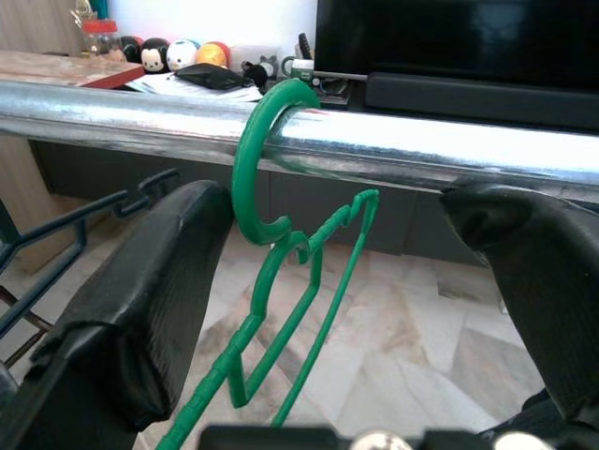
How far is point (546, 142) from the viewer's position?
98 mm

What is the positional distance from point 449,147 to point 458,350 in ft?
3.562

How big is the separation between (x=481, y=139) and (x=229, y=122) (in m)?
0.073

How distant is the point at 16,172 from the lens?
1.054m

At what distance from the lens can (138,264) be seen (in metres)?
0.062

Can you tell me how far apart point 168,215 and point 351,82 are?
109.4 cm

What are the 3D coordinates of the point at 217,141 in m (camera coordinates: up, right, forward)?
(0.026, -0.026, 0.119)

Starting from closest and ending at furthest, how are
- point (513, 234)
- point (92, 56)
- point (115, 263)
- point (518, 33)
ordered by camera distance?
point (115, 263) < point (513, 234) < point (518, 33) < point (92, 56)

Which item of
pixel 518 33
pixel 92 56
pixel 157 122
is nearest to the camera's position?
pixel 157 122

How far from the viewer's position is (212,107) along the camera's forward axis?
0.391 feet

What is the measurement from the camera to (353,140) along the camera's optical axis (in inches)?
4.21

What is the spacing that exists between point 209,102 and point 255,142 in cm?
4.0

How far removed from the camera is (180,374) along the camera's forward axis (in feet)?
0.243

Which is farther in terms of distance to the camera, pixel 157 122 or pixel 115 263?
pixel 157 122

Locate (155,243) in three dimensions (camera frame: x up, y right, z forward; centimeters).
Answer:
(-0.3, -2.5, 6.6)

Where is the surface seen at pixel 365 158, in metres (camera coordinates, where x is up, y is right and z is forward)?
(0.019, 0.019, 0.107)

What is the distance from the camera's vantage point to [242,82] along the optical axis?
3.226 feet

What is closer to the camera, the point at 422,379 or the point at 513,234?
the point at 513,234

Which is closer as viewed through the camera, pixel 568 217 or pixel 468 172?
pixel 568 217

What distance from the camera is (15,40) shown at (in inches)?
41.29

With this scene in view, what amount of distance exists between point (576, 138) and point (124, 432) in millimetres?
123

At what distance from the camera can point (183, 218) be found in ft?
0.238

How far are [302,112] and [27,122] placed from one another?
0.114m
